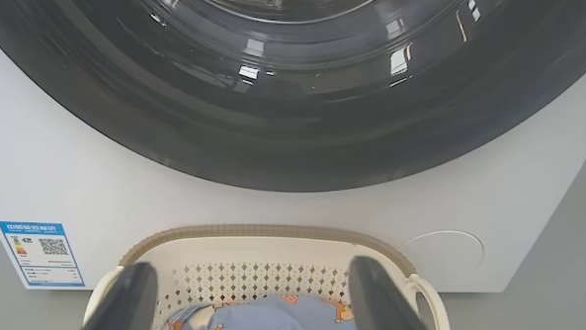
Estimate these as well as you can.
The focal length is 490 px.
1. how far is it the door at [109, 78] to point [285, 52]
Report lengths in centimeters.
13.4 cm
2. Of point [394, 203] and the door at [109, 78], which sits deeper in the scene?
point [394, 203]
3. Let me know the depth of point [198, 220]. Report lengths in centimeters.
48.2 cm
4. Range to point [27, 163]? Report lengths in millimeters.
419 mm
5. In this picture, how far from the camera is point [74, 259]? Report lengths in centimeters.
50.3 cm
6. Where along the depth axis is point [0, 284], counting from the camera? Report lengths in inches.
22.2 in
